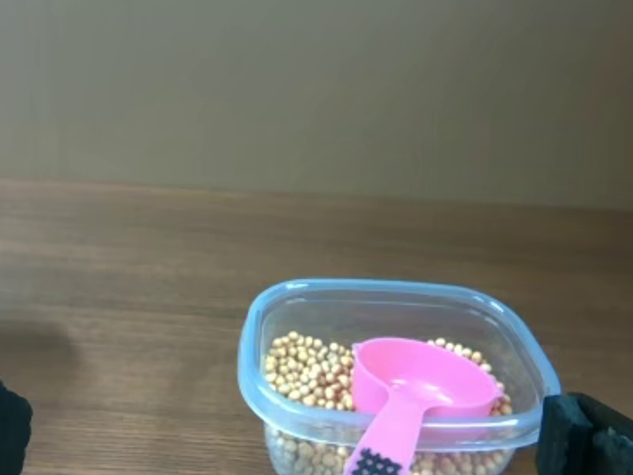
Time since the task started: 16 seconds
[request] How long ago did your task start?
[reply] My task started 16 seconds ago.
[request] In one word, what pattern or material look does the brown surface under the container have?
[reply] Woodgrain
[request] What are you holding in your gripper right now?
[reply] I don't appear to be holding anything, as my gripper's fingers are apart at the edges of the view.
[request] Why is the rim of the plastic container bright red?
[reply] The container's rim is actually light blue, not bright red.
[request] Work out how far the plain beige wall at pixel (257, 40) is from the camera's viewpoint. Answer in cm. Leave out the unit.
[reply] 56.1
